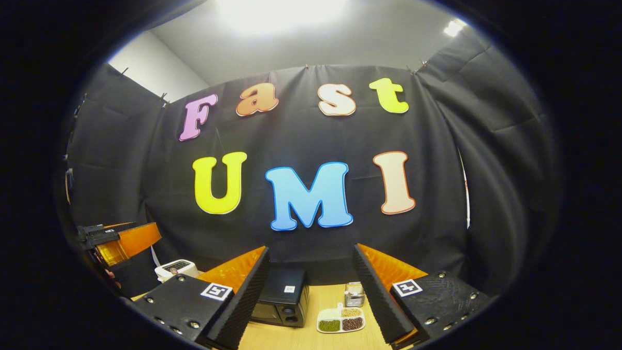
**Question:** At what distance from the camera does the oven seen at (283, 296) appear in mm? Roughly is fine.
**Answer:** 373mm

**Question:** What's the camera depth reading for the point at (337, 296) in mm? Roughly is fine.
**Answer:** 546mm

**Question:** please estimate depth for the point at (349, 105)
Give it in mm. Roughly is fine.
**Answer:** 809mm

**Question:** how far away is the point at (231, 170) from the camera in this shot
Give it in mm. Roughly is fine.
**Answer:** 734mm

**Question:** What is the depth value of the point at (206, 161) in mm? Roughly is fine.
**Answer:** 740mm

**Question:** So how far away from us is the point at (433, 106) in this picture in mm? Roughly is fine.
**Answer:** 741mm

